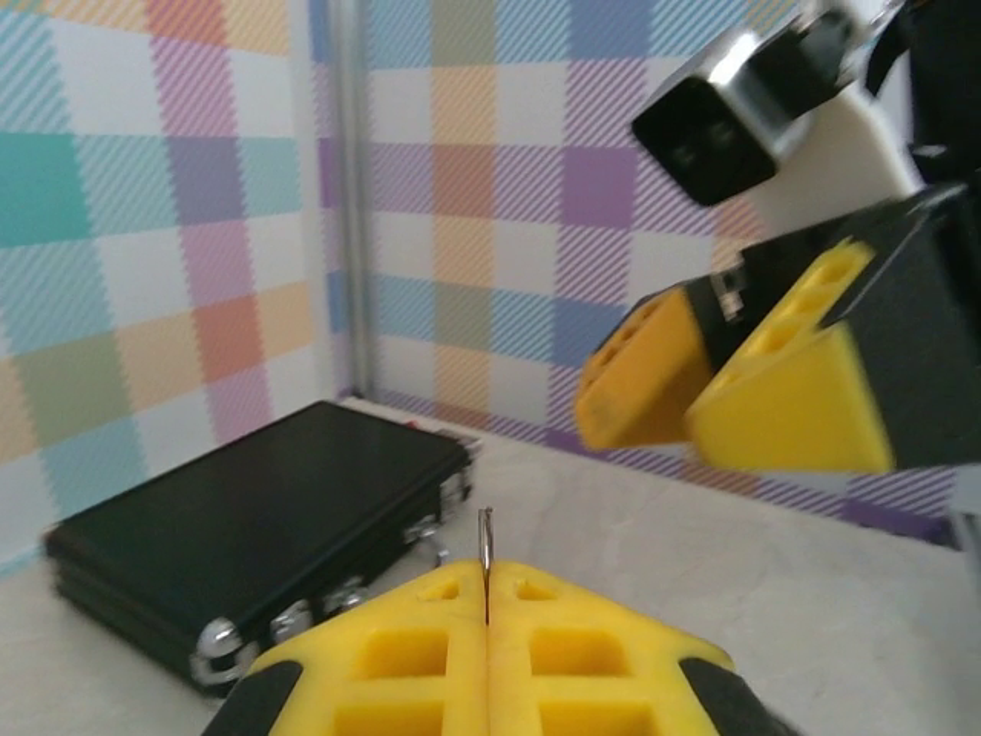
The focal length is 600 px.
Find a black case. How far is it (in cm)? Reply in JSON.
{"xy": [256, 540], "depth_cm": 43.3}
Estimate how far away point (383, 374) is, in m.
0.913
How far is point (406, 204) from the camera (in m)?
0.805
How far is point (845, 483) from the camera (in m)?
0.645
